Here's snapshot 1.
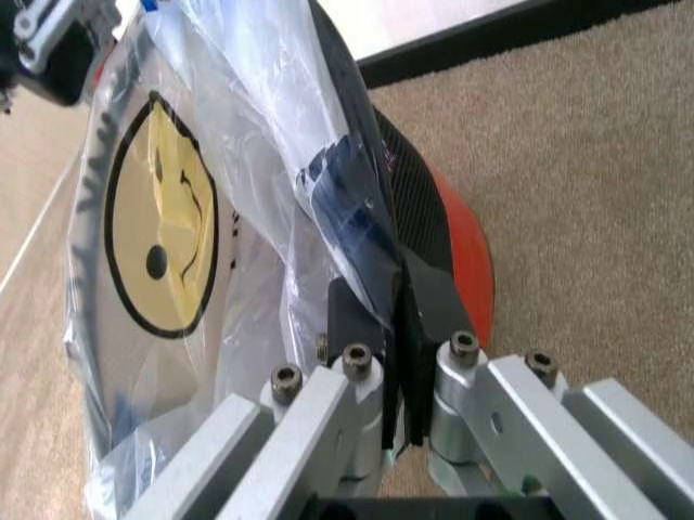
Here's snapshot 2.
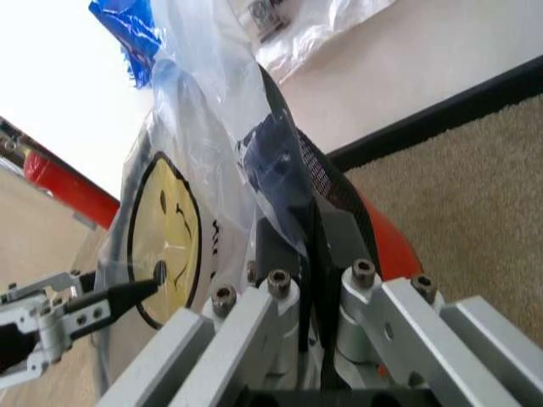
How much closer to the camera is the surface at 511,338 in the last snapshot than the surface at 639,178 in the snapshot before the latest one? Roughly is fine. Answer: 12 in
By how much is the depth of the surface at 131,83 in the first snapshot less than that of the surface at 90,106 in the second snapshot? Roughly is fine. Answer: 15 in
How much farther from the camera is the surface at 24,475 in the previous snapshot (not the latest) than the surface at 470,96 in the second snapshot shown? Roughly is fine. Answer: 20 in
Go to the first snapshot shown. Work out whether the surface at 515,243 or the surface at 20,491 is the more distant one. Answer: The surface at 20,491
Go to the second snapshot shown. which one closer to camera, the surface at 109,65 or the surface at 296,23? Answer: The surface at 296,23
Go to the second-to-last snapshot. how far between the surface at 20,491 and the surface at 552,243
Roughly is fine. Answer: 51 in
